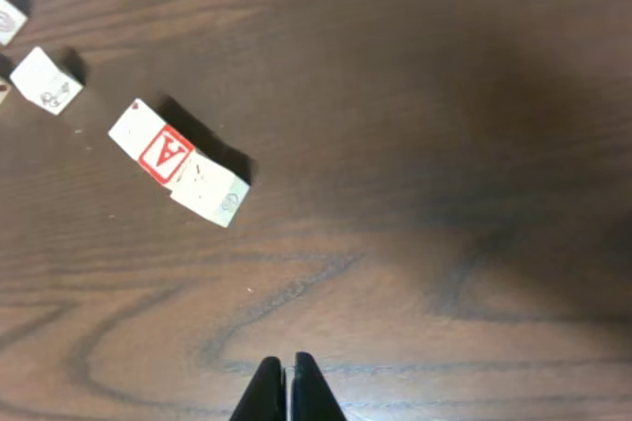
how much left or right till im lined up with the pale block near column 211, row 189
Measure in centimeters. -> Left by 4.0 centimeters
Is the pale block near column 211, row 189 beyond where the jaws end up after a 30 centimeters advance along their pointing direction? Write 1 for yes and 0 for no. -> 0
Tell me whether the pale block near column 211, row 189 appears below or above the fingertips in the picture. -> Above
